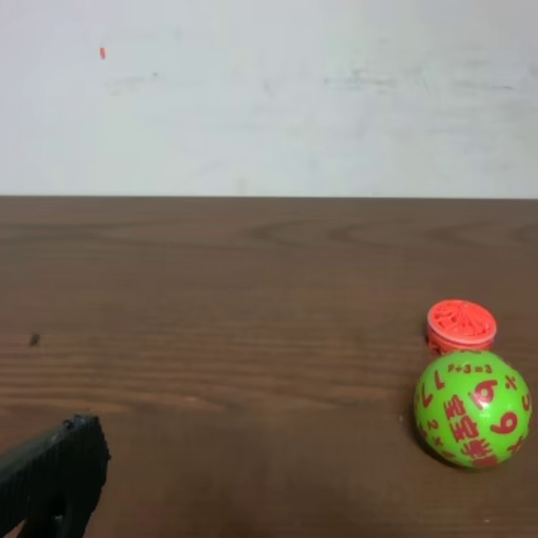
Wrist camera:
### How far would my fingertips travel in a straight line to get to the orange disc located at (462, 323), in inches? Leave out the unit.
11.4

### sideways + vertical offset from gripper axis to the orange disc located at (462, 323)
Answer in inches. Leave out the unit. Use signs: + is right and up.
[4.0, -4.9]

